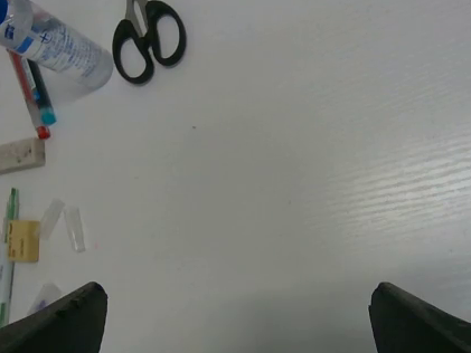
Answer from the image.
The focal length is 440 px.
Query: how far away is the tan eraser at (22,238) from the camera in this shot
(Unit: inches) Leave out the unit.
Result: 13.2
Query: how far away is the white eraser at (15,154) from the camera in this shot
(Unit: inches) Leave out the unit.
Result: 13.4
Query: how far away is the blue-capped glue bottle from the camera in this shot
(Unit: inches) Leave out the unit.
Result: 10.0
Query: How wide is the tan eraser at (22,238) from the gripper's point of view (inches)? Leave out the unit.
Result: 1.0
